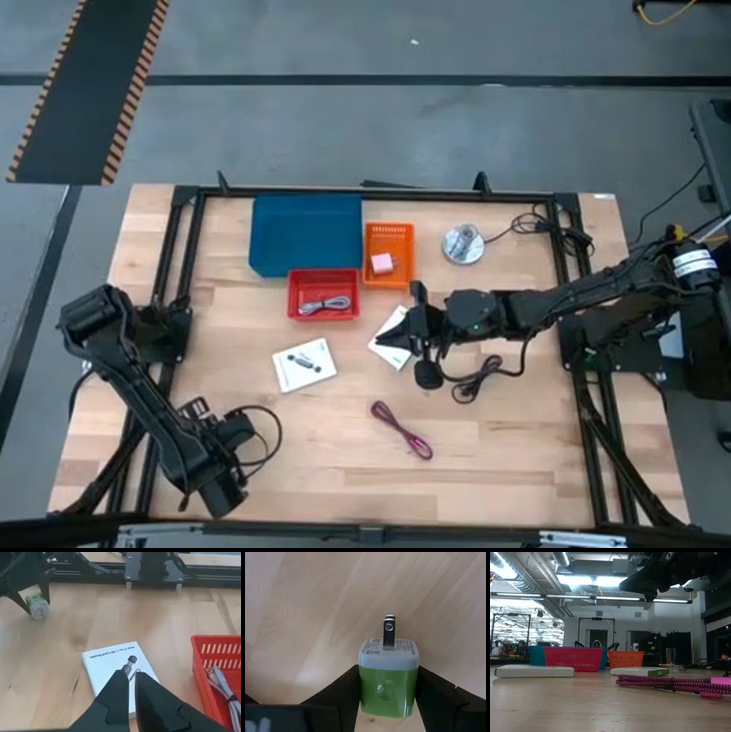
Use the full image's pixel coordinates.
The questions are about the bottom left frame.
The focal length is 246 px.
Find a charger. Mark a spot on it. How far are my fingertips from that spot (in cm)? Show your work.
Where the fingertips would meet: at (139, 687), depth ≈ 10.9 cm
Charger: at (38, 607), depth ≈ 43.4 cm
Ahead = object depth − fingertip depth = 43.4 − 10.9 = 32.5 cm
Right of the fingertips ≈ -14.9 cm
Down from the fingertips ≈ -8.7 cm
Distance = √(ahead² + right² + down²) = √(32.5² + (-14.9)² + (-8.7)²) = 36.8 cm
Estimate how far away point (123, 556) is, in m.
0.641
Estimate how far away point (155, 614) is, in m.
0.464
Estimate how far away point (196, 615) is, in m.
0.463
